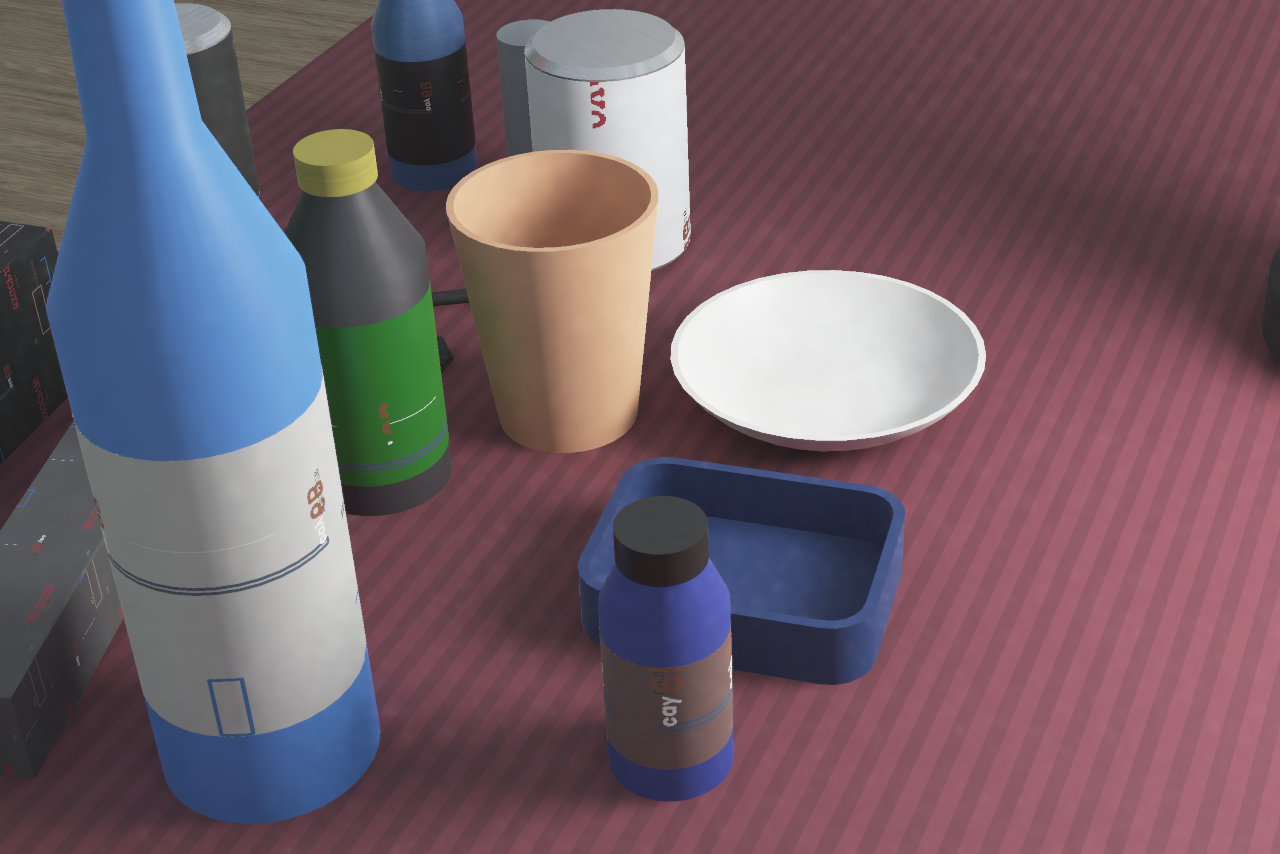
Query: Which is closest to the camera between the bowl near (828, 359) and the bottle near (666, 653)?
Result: the bottle
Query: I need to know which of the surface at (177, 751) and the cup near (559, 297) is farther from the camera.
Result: the cup near (559, 297)
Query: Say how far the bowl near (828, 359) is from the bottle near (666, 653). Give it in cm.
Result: approximately 27.8 cm
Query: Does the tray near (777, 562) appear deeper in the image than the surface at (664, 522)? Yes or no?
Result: yes
